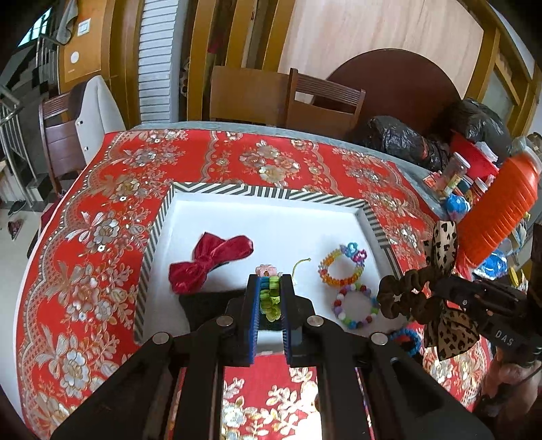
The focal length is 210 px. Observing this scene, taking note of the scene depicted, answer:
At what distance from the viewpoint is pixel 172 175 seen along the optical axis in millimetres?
349

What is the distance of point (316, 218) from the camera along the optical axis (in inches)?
13.34

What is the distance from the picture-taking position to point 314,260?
0.931 feet

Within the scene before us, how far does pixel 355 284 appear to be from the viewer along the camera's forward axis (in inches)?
10.30

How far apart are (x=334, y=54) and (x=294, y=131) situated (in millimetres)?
718

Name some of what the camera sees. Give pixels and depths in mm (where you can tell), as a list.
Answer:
- red velvet bow (208, 261): 225 mm
- orange ribbed container (501, 206)
- blue bead bracelet (407, 340)

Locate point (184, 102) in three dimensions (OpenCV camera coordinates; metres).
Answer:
(-0.501, -0.716, 0.963)

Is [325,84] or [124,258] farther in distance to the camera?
[325,84]

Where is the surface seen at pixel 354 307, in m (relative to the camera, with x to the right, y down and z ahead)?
(0.109, 0.105, 0.244)

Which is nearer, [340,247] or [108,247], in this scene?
[108,247]

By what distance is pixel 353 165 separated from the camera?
0.514 meters

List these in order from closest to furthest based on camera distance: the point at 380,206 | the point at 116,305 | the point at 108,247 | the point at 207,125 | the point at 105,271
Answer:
the point at 116,305
the point at 105,271
the point at 108,247
the point at 380,206
the point at 207,125

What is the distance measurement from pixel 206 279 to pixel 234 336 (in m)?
0.174

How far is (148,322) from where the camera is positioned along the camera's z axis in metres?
0.174

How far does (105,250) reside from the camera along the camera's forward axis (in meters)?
0.223

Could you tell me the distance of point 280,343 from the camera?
20.2 centimetres

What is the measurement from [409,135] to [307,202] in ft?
2.650

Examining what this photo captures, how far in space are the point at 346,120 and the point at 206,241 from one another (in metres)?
0.947
